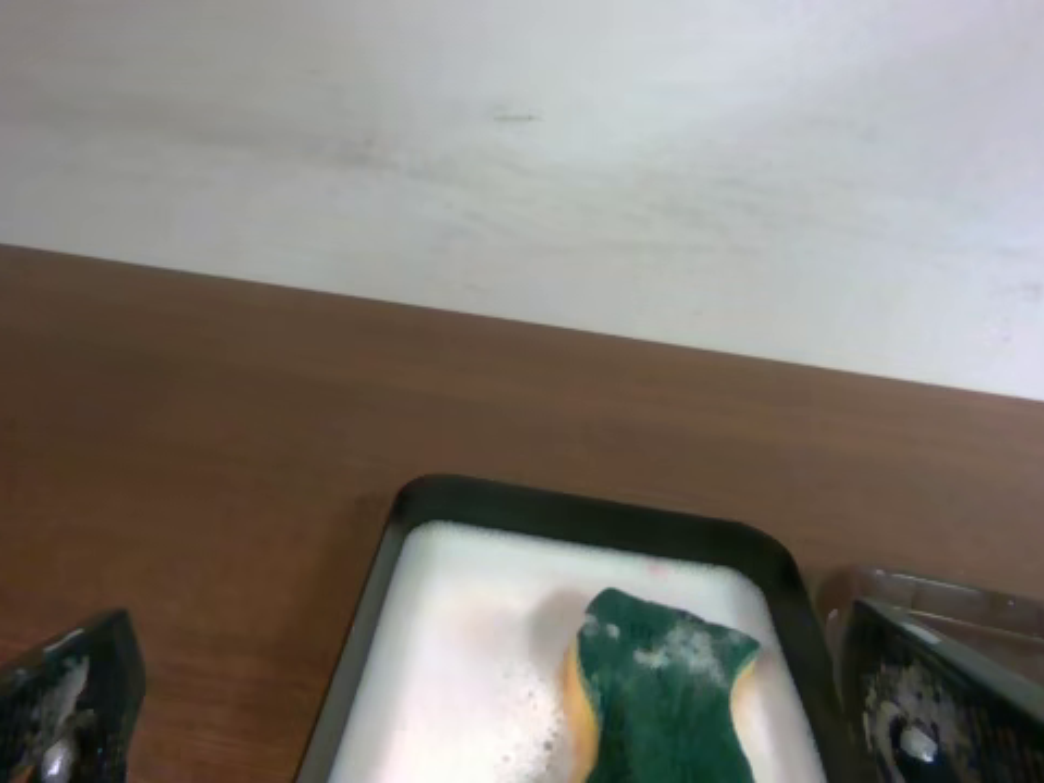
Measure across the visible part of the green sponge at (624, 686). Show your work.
Actual size: about 6.3 cm
Endpoints: (564, 686), (734, 686)
Size in the image = 734 - 564 = 170 px
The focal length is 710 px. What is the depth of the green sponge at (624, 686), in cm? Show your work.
Depth = focal length * actual size / size in the image = 710 * 6.3 / 170 = 26.3 cm
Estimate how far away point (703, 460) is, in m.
0.465
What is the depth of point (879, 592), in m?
0.370
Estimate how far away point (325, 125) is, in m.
0.564
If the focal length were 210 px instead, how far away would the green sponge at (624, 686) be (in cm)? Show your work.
Depth = focal length * actual size / size in the image = 210 * 6.3 / 170 = 7.8 cm
